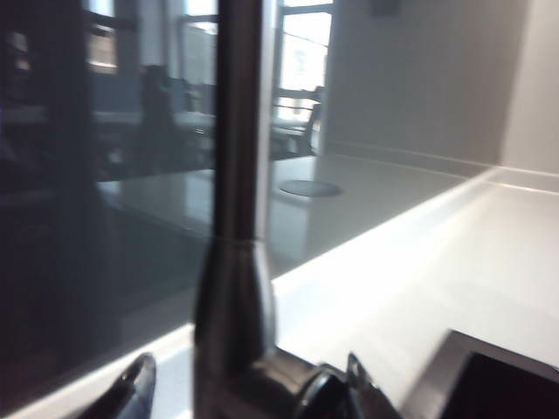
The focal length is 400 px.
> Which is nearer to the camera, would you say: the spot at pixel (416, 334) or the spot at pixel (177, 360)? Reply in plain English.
Closer: the spot at pixel (177, 360)
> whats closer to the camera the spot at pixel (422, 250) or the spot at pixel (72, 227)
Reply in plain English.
Pretty sure it's the spot at pixel (72, 227).
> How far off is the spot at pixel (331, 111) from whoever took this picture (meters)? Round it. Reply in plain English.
0.37 m.
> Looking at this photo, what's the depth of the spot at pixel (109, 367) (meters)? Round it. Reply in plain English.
0.22 m from the camera.
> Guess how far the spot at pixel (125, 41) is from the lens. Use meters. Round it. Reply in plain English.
Somewhere near 0.19 m.
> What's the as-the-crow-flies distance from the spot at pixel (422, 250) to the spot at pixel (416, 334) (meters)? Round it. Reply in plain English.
Estimated: 0.22 m.
